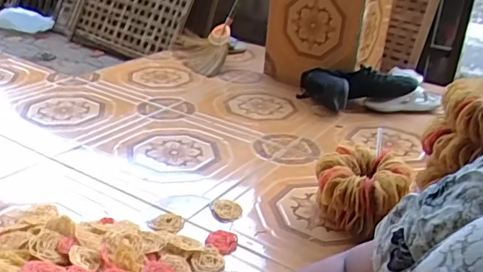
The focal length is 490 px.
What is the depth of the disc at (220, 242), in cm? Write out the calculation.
Edge pixels: (204, 242), (237, 242)
Actual span ~ 5.8 cm
Apparent span = 237 - 204 = 33 px
Distance = focal length * actual span / apparent span = 490 * 5.8 / 33 = 86.1 cm
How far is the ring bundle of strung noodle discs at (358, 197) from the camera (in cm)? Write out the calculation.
Edge pixels: (315, 176), (413, 176)
Actual span ~ 18.2 cm
Apparent span = 413 - 315 = 98 px
Distance = focal length * actual span / apparent span = 490 * 18.2 / 98 = 91.0 cm
